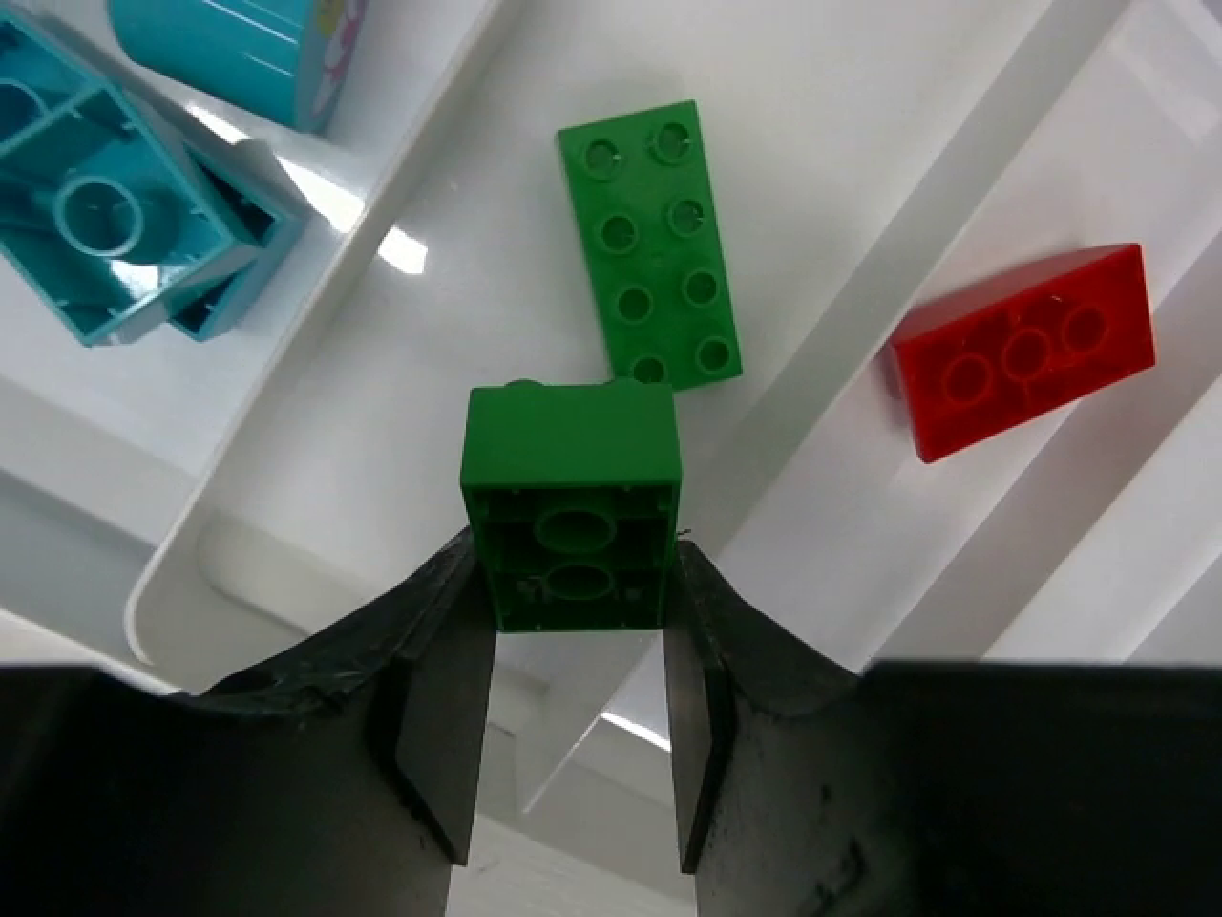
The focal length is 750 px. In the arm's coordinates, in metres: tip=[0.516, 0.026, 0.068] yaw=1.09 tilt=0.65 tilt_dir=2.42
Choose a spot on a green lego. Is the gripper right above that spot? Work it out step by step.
Green lego: at (634, 167)
Going straight down, the gripper lands at: (580, 549)
Offset right in the picture: about 0.017 m
Offset up in the picture: about 0.075 m
Picture right, in the arm's axes = (cos(yaw), sin(yaw)) = (cos(1.09), sin(1.09)) = (0.462, 0.887)
Picture up, in the arm's axes = (-sin(yaw), cos(yaw)) = (-0.887, 0.462)
Move = offset right * picture right + offset up * picture up = 0.017 * (0.462, 0.887) + 0.075 * (-0.887, 0.462) = (-0.059, 0.050) m
Target = tip + move = (0.516, 0.026) + (-0.059, 0.050) = (0.457, 0.076) m
Length of the move = sqrt((-0.059)^2 + 0.050^2) = 0.077 m
Lined up (within 0.02 m)? 0.077 >= 0.02, so no
